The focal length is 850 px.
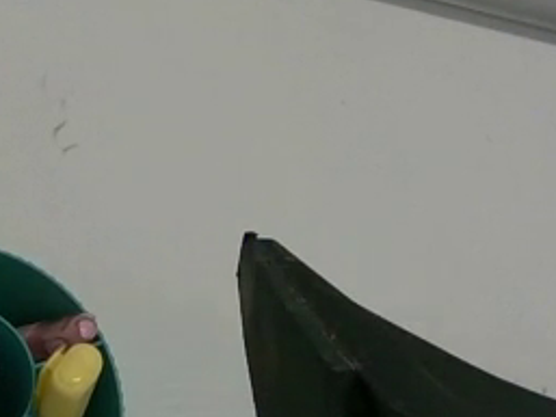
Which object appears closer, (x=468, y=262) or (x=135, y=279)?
(x=135, y=279)

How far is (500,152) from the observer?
0.72 metres

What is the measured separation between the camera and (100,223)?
518mm

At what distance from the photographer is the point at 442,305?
0.60 metres

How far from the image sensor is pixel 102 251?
0.51 meters

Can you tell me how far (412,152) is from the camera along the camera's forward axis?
2.224ft

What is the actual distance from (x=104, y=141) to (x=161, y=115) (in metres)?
0.05

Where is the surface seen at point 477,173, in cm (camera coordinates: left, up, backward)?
(-15.0, 2.8, -69.3)

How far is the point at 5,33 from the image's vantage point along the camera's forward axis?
57.4cm

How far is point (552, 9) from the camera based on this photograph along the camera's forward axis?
93.4 cm

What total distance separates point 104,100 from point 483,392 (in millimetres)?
519

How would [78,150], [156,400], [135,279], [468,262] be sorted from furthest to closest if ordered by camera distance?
[468,262]
[78,150]
[135,279]
[156,400]

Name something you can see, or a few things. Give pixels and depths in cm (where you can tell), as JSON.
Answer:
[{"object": "pink marker", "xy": [63, 333]}, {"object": "yellow marker", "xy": [59, 413], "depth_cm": 31.5}]

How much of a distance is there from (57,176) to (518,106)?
42.7 centimetres

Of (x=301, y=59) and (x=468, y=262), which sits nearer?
(x=468, y=262)

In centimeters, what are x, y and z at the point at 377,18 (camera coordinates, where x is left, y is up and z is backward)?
(-8.5, 16.9, -76.6)

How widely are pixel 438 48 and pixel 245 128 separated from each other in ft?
0.79

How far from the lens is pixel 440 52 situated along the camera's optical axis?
2.531 feet
